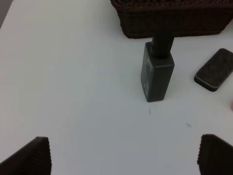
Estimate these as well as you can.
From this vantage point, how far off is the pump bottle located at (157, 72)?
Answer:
It's 344 millimetres away.
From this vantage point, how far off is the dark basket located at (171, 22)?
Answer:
It's 473 millimetres away.
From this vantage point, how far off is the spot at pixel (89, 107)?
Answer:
It's 407 millimetres away.
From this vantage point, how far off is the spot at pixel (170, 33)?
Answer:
It's 319 millimetres away.
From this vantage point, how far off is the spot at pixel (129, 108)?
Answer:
It's 407 millimetres away.
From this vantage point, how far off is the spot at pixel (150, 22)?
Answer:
It's 469 millimetres away.
